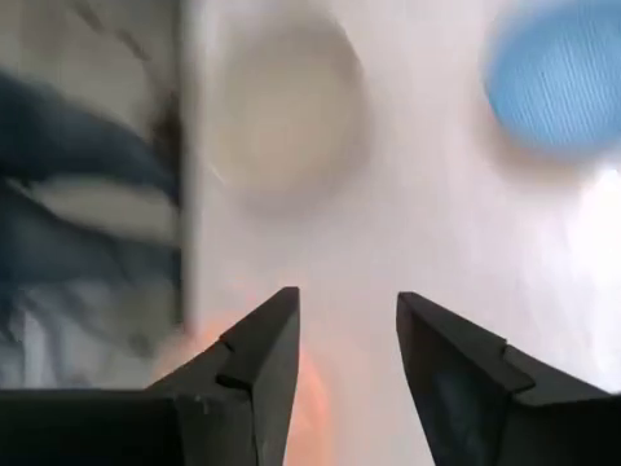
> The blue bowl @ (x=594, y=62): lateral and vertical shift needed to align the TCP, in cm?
right: 18.5, then up: 6.6
